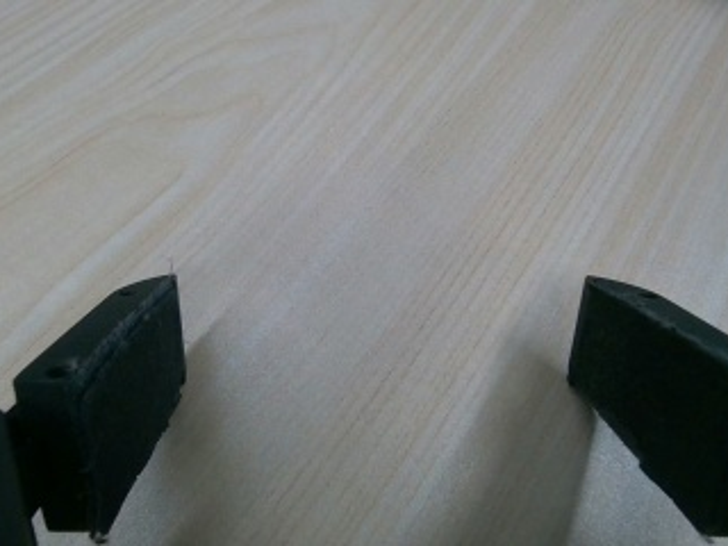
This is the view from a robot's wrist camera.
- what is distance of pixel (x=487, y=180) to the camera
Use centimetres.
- 12.9 cm.
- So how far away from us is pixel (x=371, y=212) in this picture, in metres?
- 0.123 m.
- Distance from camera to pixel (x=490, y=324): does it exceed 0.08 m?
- Yes.
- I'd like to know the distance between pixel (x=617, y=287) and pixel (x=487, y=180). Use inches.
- 2.1 in.
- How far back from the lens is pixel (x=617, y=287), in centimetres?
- 8.5 cm.
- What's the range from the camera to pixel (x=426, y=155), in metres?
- 0.132 m.
